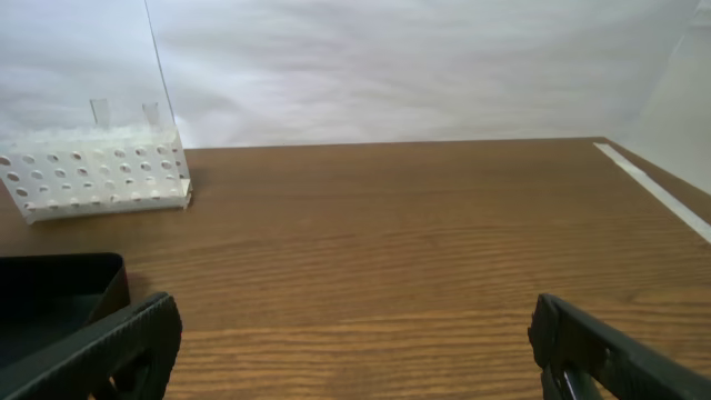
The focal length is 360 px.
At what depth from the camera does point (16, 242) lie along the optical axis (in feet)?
1.278

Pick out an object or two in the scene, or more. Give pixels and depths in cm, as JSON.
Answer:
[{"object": "white rack", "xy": [101, 170], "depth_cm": 41.3}]

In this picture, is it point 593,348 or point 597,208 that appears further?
point 597,208

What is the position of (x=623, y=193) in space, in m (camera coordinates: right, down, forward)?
(0.381, -0.015, 0.511)

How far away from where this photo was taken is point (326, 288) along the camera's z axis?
0.344 metres

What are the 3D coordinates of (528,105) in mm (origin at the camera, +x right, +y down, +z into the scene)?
(304, -175, 636)

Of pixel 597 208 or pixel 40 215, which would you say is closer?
pixel 40 215

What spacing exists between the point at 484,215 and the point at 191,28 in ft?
1.580

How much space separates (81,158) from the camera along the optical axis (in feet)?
1.321

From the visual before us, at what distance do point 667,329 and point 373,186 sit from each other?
0.344 m

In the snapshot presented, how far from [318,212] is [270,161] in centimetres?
16.6

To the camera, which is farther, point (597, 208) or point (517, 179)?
point (517, 179)

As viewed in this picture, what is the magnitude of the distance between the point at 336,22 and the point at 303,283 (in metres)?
0.390

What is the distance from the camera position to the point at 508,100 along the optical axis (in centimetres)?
62.7

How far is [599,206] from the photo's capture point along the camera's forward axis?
1.578 ft

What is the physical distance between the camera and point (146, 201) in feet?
1.444

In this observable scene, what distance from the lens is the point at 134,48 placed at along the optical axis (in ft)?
1.704

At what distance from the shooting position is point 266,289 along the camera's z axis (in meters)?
0.341
